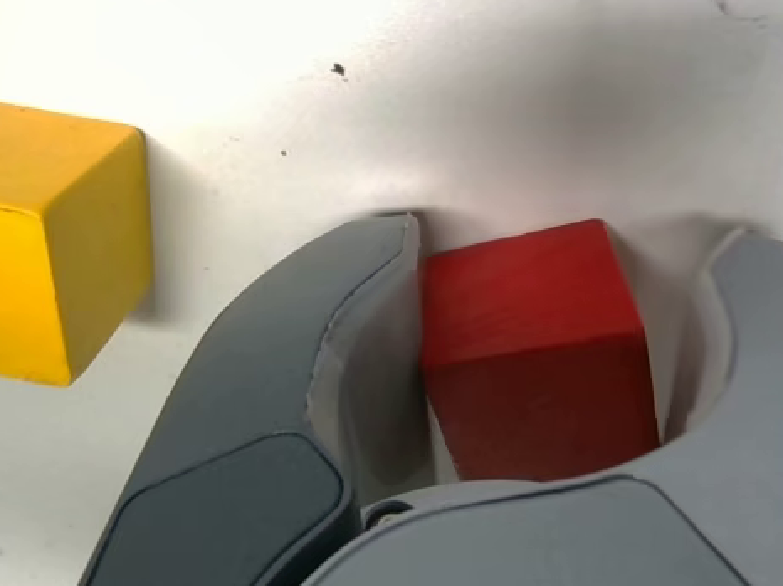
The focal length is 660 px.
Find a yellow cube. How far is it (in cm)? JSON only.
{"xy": [5, 234], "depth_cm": 10.9}
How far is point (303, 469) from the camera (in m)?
0.072
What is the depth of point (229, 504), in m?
0.069
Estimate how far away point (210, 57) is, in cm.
13.0
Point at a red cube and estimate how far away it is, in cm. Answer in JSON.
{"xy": [536, 343], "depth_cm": 11.3}
